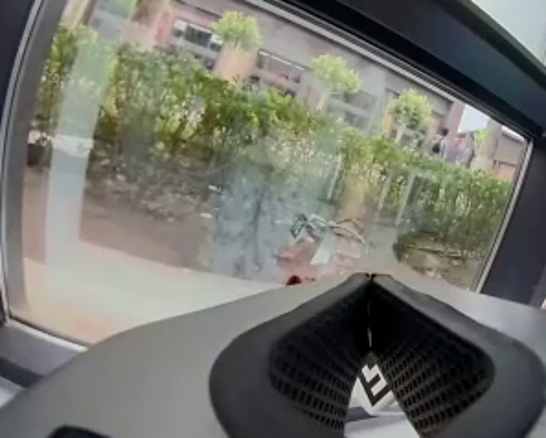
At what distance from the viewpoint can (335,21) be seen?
0.278 meters

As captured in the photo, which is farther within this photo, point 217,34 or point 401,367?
point 217,34

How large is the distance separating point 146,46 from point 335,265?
16.89 inches

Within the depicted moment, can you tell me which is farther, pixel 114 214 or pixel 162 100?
pixel 114 214

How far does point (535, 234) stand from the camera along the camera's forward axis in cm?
40.4

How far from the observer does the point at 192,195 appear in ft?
1.335

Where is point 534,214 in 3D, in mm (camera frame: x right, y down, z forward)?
(505, 28, 406)

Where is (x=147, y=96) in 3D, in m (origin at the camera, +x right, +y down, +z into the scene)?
(-0.170, -0.146, 0.344)

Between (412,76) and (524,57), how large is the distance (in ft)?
0.601

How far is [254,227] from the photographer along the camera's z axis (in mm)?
434

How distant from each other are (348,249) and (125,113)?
386 millimetres

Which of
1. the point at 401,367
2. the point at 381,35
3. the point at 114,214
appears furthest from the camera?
the point at 114,214

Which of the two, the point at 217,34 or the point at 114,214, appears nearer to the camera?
the point at 217,34

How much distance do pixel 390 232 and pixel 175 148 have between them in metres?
0.364

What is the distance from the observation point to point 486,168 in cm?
43.2

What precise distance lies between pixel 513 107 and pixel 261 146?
1.297 ft

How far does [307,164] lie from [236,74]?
0.525 ft

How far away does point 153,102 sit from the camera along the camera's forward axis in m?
0.348

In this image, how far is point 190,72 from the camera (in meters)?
0.334

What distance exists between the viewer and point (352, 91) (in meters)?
0.352

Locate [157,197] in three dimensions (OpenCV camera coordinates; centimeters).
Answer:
(-16.2, -2.4, 40.4)

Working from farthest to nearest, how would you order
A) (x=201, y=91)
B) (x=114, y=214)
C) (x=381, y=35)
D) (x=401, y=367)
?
(x=114, y=214) → (x=201, y=91) → (x=381, y=35) → (x=401, y=367)

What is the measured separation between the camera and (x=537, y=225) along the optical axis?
1.307ft
